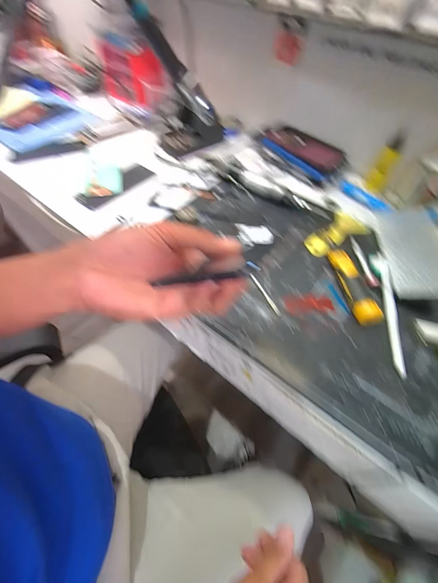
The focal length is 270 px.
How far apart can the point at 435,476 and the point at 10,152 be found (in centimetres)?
88.5

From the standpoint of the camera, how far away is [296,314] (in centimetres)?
37.8

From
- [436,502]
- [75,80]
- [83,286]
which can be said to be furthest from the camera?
[75,80]

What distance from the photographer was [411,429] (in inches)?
11.60

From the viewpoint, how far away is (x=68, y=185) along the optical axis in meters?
0.567

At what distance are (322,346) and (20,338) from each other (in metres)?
0.484

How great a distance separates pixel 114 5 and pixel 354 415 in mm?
1024

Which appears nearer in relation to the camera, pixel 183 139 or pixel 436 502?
pixel 436 502

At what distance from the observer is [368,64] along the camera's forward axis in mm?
474

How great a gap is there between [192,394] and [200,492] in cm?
65.9

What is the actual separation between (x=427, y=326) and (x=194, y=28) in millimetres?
678

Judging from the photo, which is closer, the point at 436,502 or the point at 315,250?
the point at 436,502

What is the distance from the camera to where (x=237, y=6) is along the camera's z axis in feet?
1.479

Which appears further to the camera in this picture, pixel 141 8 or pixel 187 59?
pixel 187 59

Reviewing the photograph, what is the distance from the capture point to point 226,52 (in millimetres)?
579

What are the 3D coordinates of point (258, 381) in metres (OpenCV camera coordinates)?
(0.051, 0.116, 0.346)

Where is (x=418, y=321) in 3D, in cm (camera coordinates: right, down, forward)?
(26.6, 4.0, 35.8)

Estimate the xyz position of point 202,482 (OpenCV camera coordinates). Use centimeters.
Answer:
(-2.9, 33.2, 46.7)

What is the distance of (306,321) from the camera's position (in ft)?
1.223

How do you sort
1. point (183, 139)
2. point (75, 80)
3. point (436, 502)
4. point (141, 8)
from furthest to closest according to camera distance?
point (75, 80)
point (183, 139)
point (141, 8)
point (436, 502)

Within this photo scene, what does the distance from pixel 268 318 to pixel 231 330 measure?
5.6cm

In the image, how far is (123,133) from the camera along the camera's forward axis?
25.31 inches

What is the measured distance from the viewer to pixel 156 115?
67.4cm
